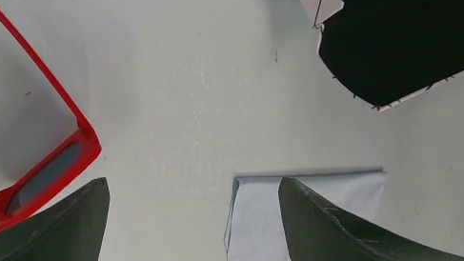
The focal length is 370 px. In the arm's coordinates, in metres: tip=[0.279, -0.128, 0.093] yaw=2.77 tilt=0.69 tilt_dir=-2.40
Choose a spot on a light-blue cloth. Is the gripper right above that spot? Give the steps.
Light-blue cloth: at (255, 241)
Where the gripper would land: (145, 129)
Offset right in the image ≈ 0.080 m
Offset up in the image ≈ -0.095 m
Image right, in the arm's axes = (cos(yaw), sin(yaw)) = (cos(2.77), sin(2.77)) = (-0.932, 0.363)
Image up, in the arm's axes = (-sin(yaw), cos(yaw)) = (-0.363, -0.932)
Move = offset right × image right + offset up × image up = 0.080 × (-0.932, 0.363) + (-0.095) × (-0.363, -0.932) = (-0.040, 0.118) m
New position = tip + move = (0.279, -0.128) + (-0.040, 0.118) = (0.239, -0.010) m
Distance to move = √((-0.040)² + 0.118²) = 0.125 m
Lined up (within 0.02 m)? 0.125 ≥ 0.02, so no
